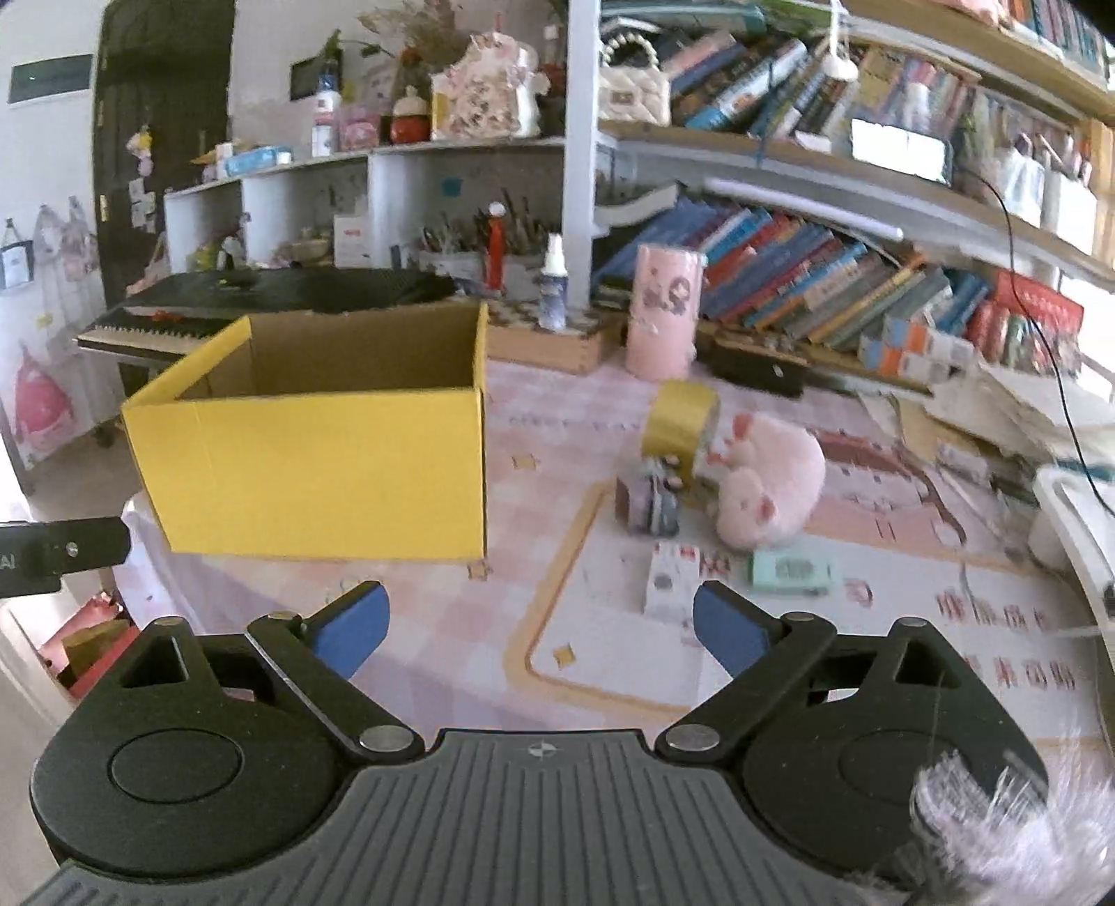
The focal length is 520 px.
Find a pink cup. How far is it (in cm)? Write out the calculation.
Position in the image: (663, 314)
Opposite edges: (629, 310), (698, 318)
Apparent size = sqrt((698 - 629)^2 + (318 - 310)^2) = 69 px
Real size: about 8.3 cm
Depth = focal length * real size / apparent size = 520 * 8.3 / 69 = 62.6 cm
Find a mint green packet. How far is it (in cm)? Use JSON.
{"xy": [791, 572], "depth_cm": 30.2}
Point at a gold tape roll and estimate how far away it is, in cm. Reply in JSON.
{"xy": [680, 419], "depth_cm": 37.3}
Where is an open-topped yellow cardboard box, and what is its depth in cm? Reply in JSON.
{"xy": [314, 474], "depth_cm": 28.4}
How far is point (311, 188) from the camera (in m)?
1.101
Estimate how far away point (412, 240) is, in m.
0.967
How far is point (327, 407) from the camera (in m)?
0.264
